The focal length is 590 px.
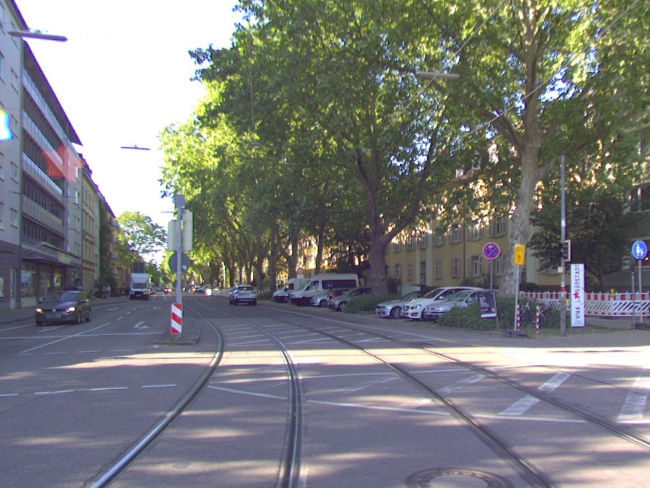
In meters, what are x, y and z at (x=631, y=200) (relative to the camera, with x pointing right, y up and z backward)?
(15.45, 2.12, -28.90)

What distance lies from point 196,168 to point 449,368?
203 ft

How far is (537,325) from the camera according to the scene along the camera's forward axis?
18838 millimetres

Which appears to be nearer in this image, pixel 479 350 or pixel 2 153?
pixel 479 350

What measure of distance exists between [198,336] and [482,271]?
103 ft

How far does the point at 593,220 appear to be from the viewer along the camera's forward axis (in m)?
29.6

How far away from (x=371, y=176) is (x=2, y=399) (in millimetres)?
30594

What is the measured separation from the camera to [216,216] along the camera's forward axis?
226ft

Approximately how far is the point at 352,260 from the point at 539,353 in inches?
2236

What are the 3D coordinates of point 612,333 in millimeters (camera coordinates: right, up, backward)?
(9339, -2799, -18443)

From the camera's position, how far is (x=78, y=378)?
35.3ft

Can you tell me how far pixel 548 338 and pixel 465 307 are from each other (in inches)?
223

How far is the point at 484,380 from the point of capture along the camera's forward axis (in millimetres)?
9604

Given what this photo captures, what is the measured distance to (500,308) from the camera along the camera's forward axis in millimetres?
21412

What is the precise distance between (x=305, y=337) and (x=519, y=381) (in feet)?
34.6

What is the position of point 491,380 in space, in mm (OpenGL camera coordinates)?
(2801, -2219, -9627)

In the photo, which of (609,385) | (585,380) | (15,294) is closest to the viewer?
(609,385)

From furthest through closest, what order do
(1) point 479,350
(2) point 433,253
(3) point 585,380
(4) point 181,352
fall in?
(2) point 433,253 → (4) point 181,352 → (1) point 479,350 → (3) point 585,380

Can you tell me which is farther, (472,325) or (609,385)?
(472,325)

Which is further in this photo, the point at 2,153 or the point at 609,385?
the point at 2,153

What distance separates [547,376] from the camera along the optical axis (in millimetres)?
9629

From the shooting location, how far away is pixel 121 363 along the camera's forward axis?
1298cm

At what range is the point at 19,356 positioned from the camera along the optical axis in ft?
50.1
